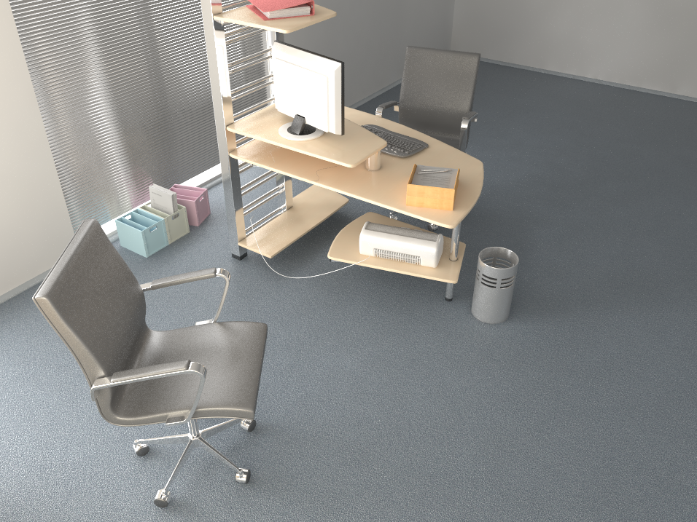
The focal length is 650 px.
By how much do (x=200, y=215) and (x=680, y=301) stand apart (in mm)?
3022

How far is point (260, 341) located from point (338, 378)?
0.70 m

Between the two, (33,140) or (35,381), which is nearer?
(35,381)

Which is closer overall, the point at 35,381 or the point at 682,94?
the point at 35,381

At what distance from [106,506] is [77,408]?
0.59m

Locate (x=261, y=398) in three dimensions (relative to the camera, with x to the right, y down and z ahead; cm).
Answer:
(-41, 65, 307)

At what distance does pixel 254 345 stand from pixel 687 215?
3.40 m

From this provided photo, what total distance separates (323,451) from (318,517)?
0.32 metres

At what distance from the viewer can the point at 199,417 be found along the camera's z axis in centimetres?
233

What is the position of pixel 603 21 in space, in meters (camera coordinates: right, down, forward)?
(2.54, -2.40, 6.43)

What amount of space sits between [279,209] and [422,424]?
1.87 m

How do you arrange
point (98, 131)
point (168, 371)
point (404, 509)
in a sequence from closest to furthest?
point (168, 371) → point (404, 509) → point (98, 131)

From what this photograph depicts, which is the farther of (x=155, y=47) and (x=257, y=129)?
(x=155, y=47)

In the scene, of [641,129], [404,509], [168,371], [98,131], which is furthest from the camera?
[641,129]

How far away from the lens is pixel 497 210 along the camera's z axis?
14.9 ft

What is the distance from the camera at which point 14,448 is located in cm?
283

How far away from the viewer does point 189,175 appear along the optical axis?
4.72 meters

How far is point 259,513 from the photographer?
257 centimetres

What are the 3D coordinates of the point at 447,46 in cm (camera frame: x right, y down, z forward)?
(114, -246, 741)

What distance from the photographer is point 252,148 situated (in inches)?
144

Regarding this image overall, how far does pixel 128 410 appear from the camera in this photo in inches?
92.8

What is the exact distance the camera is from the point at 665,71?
6.33 meters

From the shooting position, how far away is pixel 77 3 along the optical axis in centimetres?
357
